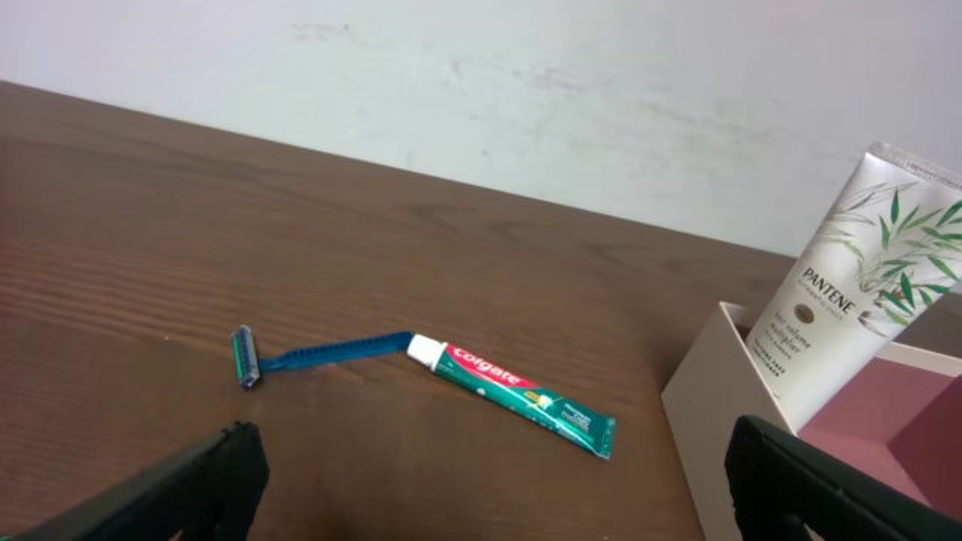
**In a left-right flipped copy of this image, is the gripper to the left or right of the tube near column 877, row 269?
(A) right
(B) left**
A

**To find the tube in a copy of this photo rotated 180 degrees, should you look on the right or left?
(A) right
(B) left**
B

